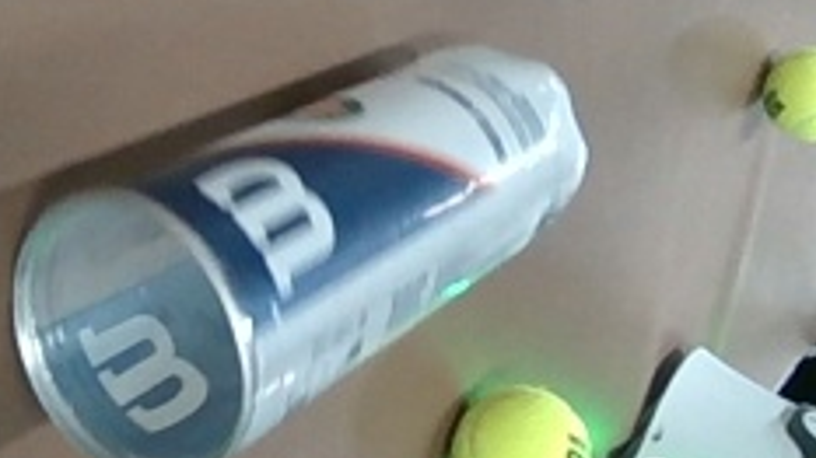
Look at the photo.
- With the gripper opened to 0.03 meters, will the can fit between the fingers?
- Nope
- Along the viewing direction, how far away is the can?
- Around 0.326 meters
